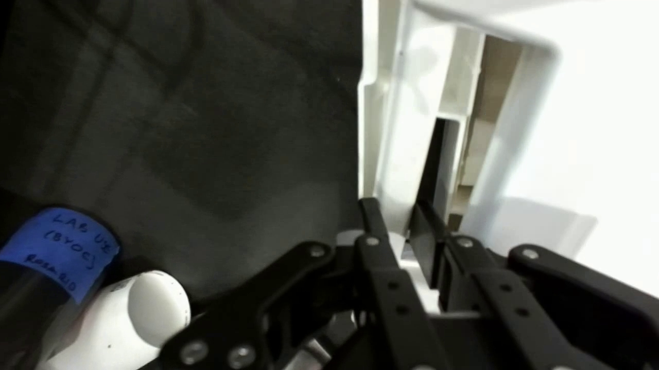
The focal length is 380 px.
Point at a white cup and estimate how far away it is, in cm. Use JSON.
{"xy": [154, 309], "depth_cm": 25.5}
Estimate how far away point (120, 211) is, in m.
0.253
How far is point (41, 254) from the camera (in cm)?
21.8
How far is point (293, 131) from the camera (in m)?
0.208
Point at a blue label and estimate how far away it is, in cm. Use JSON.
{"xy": [67, 247], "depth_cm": 22.9}
